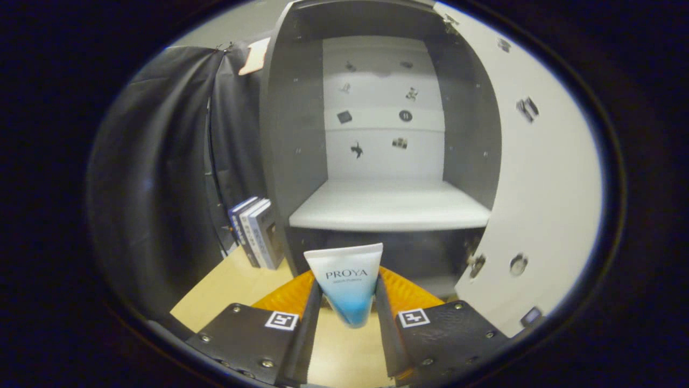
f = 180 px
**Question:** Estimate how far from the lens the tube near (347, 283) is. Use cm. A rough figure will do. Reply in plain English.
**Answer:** 11 centimetres or so.

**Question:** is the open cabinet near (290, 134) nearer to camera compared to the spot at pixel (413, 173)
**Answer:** yep

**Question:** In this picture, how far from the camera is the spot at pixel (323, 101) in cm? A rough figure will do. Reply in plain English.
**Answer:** That's 44 centimetres.

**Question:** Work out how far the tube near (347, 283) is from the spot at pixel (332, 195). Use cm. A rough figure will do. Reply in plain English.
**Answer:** Somewhere around 27 centimetres.

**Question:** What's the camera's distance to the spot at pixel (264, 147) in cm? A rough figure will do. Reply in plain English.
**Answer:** About 21 centimetres from the camera.

